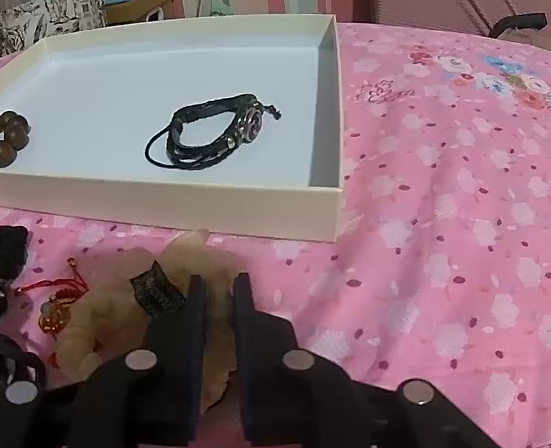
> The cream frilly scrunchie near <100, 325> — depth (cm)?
I'd say 12.2 cm.
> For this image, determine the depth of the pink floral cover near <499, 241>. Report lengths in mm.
I'd estimate 173 mm.
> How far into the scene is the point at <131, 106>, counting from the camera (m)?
Estimated at 0.283 m.
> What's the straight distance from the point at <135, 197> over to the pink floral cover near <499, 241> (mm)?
Looks like 182 mm.
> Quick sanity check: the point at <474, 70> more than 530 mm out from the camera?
no
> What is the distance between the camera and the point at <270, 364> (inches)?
About 3.3 in.
